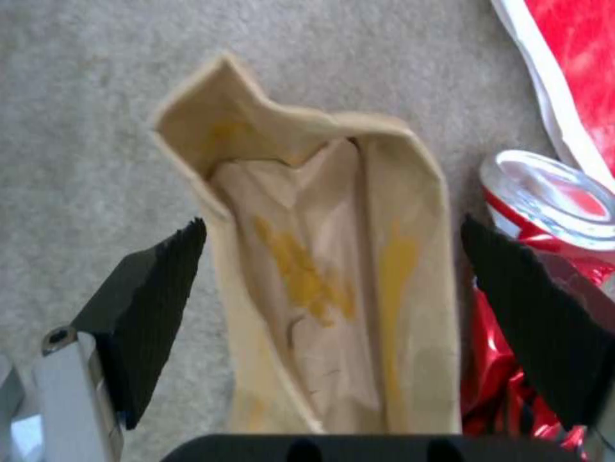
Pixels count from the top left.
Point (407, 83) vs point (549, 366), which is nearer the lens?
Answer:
point (549, 366)
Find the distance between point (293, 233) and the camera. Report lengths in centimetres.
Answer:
17.2
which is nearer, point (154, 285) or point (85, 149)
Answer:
point (154, 285)
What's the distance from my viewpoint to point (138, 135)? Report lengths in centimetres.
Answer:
16.3
